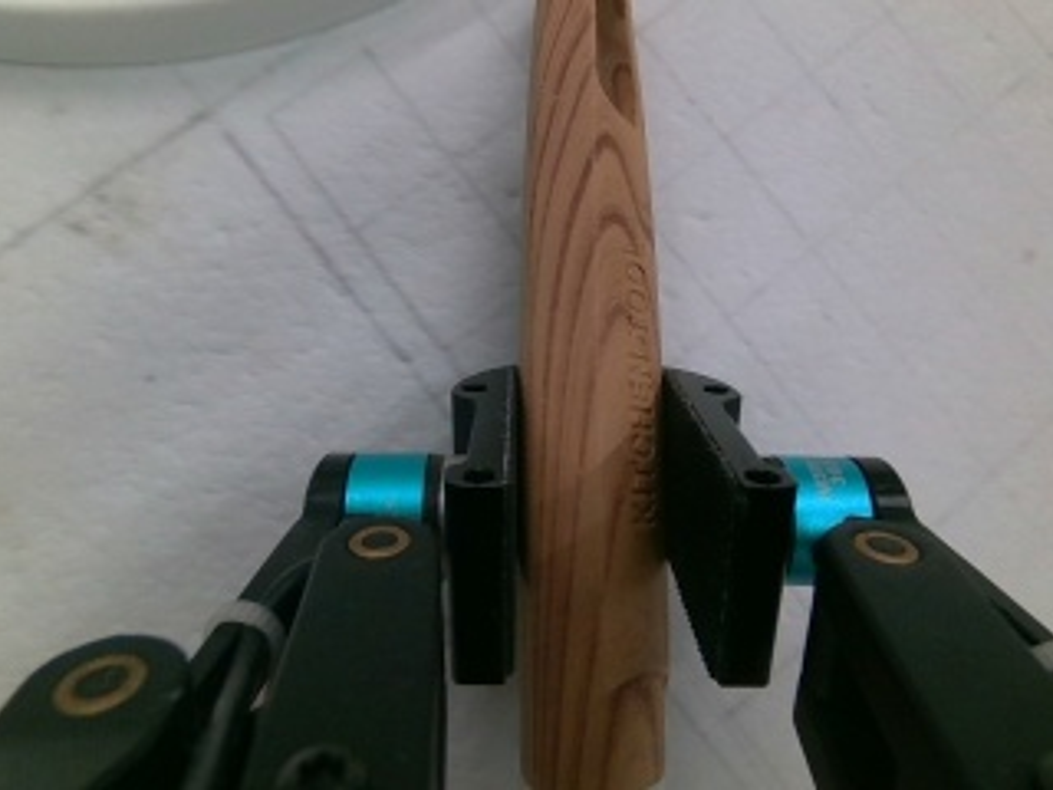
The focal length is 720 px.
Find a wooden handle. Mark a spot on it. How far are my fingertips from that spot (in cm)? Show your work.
Where the fingertips would meet: pixel (581, 442), depth ≈ 11.4 cm
Wooden handle: pixel (590, 367), depth ≈ 8.6 cm
Forward = object depth - fingertip depth = 8.6 - 11.4 = -2.8 cm
Right of the fingertips ≈ -0.1 cm
Down from the fingertips ≈ -1.1 cm
Total distance = sqrt(forward^2 + right^2 + down^2) = sqrt((-2.8)^2 + (-0.1)^2 + (-1.1)^2) = 3.0 cm
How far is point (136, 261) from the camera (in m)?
0.109
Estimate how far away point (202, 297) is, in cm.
10.9
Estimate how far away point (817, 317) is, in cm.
11.7
